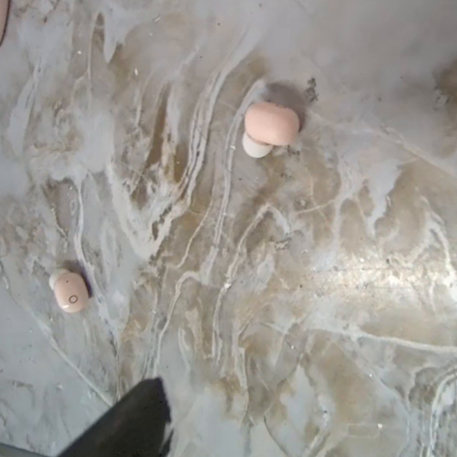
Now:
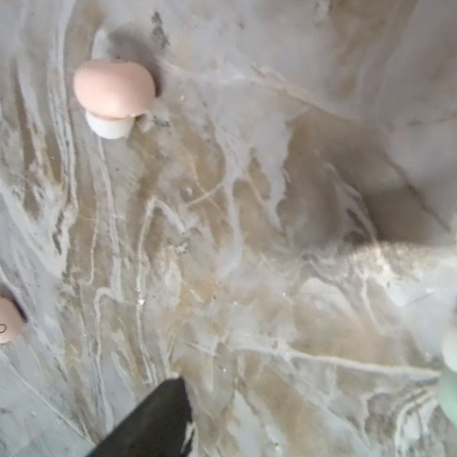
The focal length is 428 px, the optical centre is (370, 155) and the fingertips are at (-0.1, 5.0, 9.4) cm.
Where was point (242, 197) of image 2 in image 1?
[348, 212]
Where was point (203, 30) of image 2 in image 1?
[349, 96]
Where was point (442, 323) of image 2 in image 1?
out of view
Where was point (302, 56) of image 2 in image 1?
[420, 126]
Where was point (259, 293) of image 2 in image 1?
[342, 285]
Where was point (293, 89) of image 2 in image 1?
[408, 145]
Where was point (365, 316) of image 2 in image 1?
[428, 307]
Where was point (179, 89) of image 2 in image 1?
[316, 131]
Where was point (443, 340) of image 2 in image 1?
out of view
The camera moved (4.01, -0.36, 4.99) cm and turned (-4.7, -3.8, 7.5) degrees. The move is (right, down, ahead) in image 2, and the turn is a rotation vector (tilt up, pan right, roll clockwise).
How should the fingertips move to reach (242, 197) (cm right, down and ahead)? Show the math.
In image 1: (348, 212)
Lens distortion: small
Without the rotation = (348, 212) rotated by (4.7, 3.8, -7.5) degrees = (382, 177)
Shift in x = 382 - 242 = 140 px
Pixels from centre = 382 - 370 = 12 px
Depth = (focal length * move right - pixels from centre * move ahead) / shift = (428 * 4.01 - 12 * 4.99) / 140 = (1716.28 - 59.88) / 140 = 1656.4 / 140 = 11.8 cm
Right of the camera = (x - centre x) * depth / focal length = (242 - 370) * 11.8 / 428 = -3.5 cm
Down from the camera = (y - centre y) * depth / focal length = (197 - 155) * 11.8 / 428 = 1.2 cm
Offset = (right, down, depth) - fingertips = (-3.5, 1.2, 11.8) - (-0.1, 5.0, 9.4) = (-3.4, -3.8, 2.4) cm
Is that point where the fingertips would close? no
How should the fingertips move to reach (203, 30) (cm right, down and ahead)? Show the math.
In image 1: (349, 96)
Lens distortion: small
Without the rotation = (349, 96) rotated by (4.7, 3.8, -7.5) degrees = (367, 61)
Shift in x = 367 - 203 = 164 px
Pixels from centre = 367 - 370 = -3 px
Depth = (focal length * move right - pixels from centre * move ahead) / shift = (428 * 4.01 - (-3) * 4.99) / 164 = (1716.28 - (-14.97)) / 164 = 1731.25 / 164 = 10.6 cm
Right of the camera ~ -4.1 cm
Down from the camera ~ -2.9 cm
Offset = (right, down, depth) - fingertips = (-4.1, -2.9, 10.6) - (-0.1, 5.0, 9.4) = (-4.0, -7.9, 1.2) cm
Is that point where the fingertips would close? no
